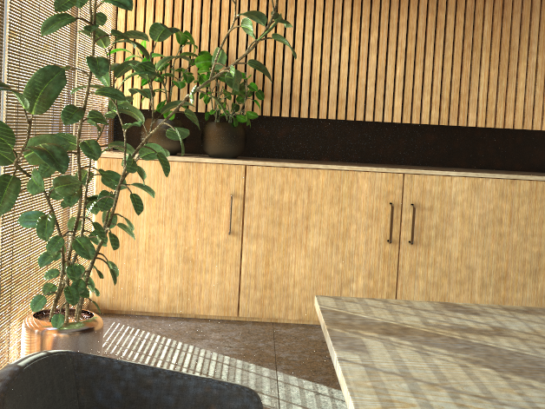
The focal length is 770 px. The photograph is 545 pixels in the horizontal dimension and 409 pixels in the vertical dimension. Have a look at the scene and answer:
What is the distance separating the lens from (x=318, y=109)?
22.2 feet

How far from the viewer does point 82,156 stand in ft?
18.1

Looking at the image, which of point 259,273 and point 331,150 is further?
point 331,150

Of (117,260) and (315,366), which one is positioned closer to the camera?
(315,366)

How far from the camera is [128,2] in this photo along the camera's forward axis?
11.3 feet

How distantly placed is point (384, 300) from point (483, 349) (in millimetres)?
606

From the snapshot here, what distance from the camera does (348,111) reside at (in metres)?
6.58

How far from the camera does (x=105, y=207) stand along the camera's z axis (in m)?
4.22

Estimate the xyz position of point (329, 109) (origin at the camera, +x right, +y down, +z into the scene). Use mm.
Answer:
(486, -811, 6573)

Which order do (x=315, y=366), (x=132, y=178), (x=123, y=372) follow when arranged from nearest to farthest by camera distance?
1. (x=123, y=372)
2. (x=315, y=366)
3. (x=132, y=178)

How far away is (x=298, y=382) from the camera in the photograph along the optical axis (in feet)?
15.5

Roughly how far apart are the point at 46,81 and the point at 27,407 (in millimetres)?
1905

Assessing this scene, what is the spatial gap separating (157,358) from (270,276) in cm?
135

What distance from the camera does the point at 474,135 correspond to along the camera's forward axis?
6819 millimetres

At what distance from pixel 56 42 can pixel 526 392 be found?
3670 mm

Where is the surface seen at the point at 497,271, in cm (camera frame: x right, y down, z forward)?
(177, 52, 612)

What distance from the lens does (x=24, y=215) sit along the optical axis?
155 inches

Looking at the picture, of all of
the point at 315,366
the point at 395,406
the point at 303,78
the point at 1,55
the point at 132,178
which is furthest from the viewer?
the point at 303,78

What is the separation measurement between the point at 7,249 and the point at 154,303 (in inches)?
88.6

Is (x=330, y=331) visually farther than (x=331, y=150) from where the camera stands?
No

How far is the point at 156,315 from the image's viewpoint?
614 centimetres

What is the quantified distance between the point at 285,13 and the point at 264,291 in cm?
243

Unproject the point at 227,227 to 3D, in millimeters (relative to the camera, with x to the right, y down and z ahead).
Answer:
(-352, 183, 6046)
